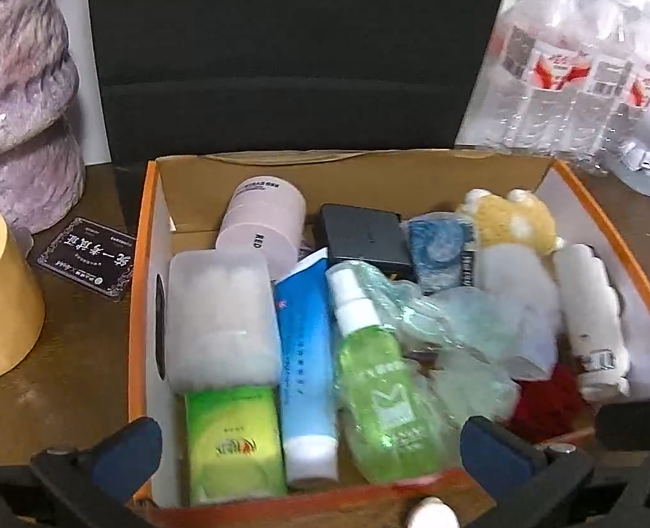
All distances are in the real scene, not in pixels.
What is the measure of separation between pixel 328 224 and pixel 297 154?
0.055 metres

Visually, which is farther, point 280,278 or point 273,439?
point 280,278

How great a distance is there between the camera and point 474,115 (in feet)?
1.521

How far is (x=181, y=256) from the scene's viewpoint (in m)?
0.286

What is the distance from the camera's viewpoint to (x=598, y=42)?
0.375m

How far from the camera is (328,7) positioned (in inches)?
9.89

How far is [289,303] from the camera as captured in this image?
29.7 centimetres

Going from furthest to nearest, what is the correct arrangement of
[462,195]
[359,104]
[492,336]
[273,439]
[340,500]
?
[462,195]
[359,104]
[492,336]
[273,439]
[340,500]

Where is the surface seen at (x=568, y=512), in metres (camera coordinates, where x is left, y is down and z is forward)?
(-0.048, 0.047, 0.074)

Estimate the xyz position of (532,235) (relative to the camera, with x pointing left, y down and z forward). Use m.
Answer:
(-0.148, -0.023, 0.318)

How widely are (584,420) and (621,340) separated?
6.2cm

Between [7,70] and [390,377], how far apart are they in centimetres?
29.3

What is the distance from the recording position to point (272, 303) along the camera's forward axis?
279mm

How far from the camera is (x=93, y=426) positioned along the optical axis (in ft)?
0.805

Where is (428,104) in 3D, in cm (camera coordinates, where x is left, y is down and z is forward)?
(-7.2, -11.2, 31.3)

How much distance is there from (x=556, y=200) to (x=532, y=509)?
0.356 metres

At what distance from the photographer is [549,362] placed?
0.782ft

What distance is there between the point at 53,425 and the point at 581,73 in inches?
20.65

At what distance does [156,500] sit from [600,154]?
568mm

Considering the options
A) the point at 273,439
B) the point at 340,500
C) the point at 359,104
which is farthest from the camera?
the point at 359,104

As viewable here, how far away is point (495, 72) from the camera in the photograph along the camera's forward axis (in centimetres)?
41.7

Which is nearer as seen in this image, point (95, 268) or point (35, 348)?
point (35, 348)

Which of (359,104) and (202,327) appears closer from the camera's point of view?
(202,327)
